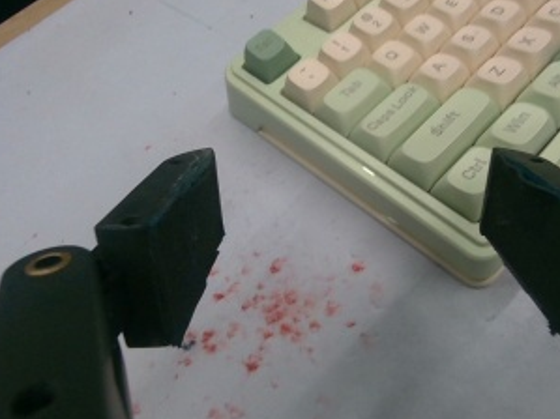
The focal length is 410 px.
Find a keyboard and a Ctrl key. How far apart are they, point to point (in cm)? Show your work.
Keyboard: pixel (414, 72), depth ≈ 16.0 cm
Ctrl key: pixel (268, 55), depth ≈ 16.8 cm
Offset across the image ≈ 6.0 cm
Depth offset = 16.8 − 16.0 = 0.8 cm
Straight-line distance = √(offset across the image² + depth offset²) = √(6.0² + 0.8²) = 6.1 cm
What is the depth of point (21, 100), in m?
0.264
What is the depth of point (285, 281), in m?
0.154
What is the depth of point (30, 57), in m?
0.293
